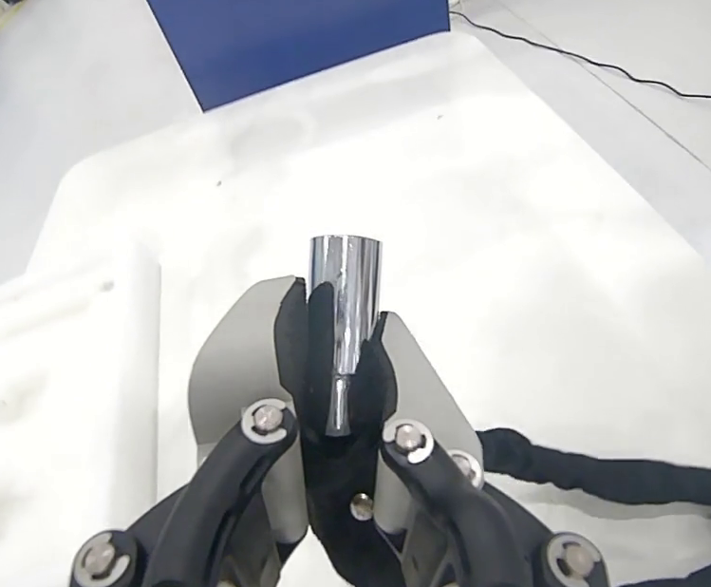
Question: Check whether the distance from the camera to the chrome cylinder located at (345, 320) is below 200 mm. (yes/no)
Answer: Yes

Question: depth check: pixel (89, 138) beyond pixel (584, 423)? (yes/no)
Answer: Yes

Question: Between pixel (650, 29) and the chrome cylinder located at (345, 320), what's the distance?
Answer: About 2147 mm

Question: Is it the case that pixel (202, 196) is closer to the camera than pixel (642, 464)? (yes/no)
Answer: No

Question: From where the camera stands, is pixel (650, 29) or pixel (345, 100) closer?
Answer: Pixel (345, 100)

